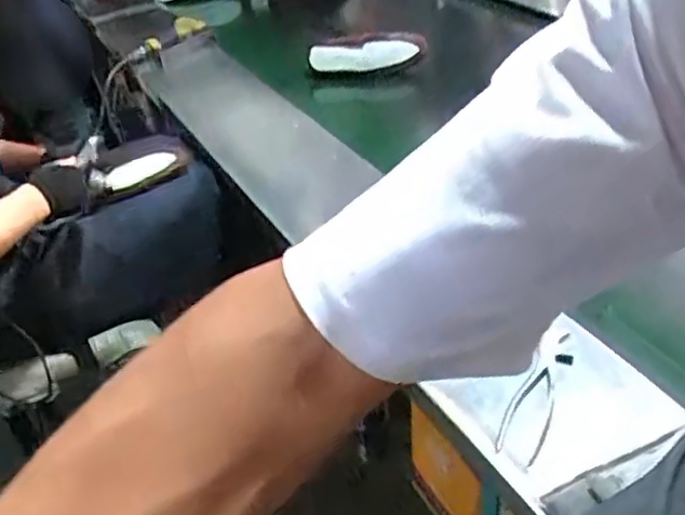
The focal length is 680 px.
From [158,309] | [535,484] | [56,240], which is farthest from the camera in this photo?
[158,309]

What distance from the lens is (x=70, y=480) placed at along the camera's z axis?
25.1cm

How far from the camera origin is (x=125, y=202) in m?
1.255

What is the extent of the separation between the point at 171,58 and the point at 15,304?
790mm

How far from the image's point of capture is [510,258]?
0.850ft

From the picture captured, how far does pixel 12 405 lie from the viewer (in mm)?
1180

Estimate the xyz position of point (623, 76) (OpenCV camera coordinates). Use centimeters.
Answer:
(9.9, -6.4, 24.0)

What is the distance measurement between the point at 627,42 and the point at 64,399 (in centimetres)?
120.2

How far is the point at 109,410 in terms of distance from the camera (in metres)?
0.260

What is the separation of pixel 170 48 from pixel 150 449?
1603 millimetres

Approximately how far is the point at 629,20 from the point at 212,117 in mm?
1590

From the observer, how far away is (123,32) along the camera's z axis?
2.059 metres

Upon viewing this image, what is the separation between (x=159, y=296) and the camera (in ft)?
4.472

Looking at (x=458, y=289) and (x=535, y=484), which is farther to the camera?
(x=535, y=484)

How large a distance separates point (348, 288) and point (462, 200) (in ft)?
0.179

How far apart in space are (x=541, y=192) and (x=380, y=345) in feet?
0.276

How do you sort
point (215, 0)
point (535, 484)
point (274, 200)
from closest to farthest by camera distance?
point (535, 484) < point (274, 200) < point (215, 0)

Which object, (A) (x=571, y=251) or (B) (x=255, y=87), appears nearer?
(A) (x=571, y=251)

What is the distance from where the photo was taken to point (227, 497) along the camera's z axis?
0.853ft

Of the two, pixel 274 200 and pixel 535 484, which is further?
pixel 274 200

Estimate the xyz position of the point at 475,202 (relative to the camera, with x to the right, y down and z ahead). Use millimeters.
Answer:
(49, -20, 252)

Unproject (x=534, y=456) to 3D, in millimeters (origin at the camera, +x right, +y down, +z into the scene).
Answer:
(199, 205, 706)

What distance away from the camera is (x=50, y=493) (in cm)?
24.9
